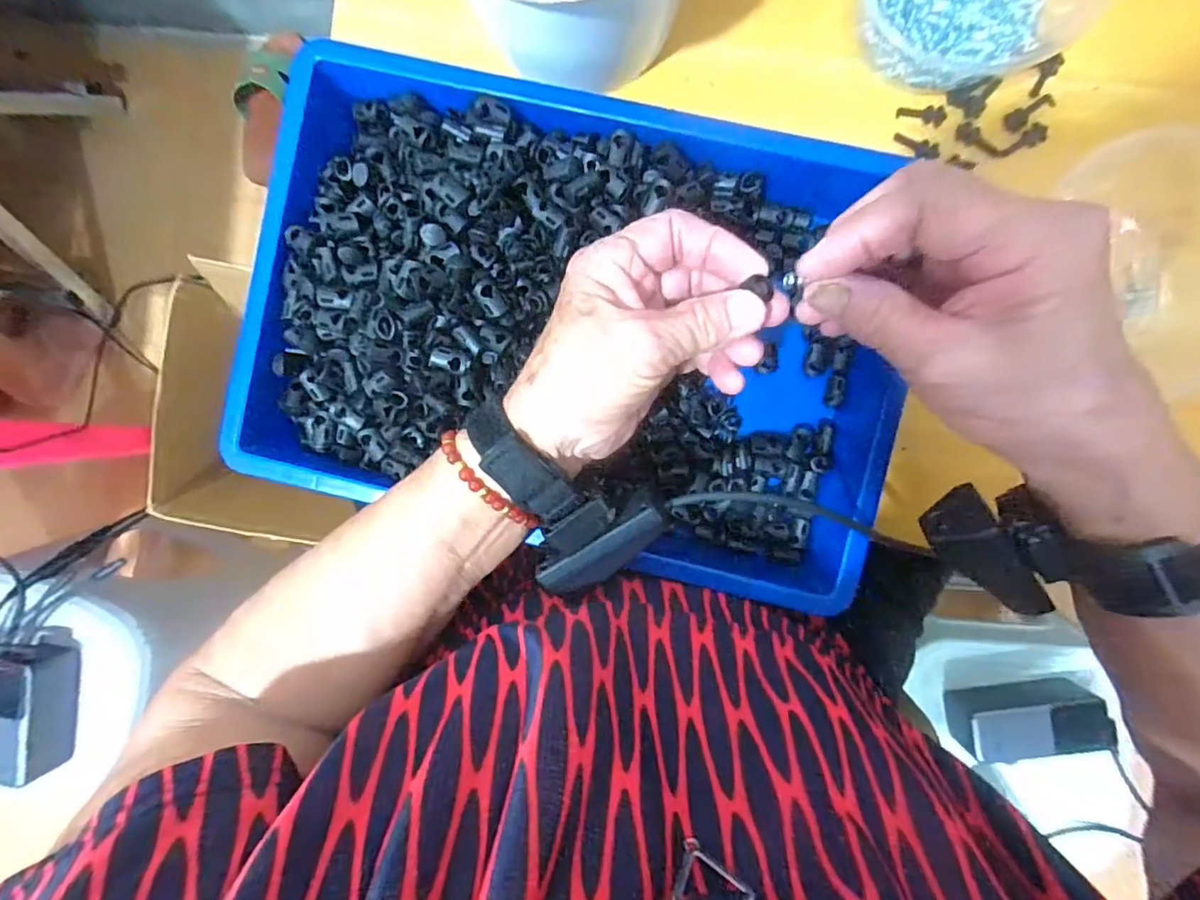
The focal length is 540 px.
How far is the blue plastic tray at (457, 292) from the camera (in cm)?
31.8
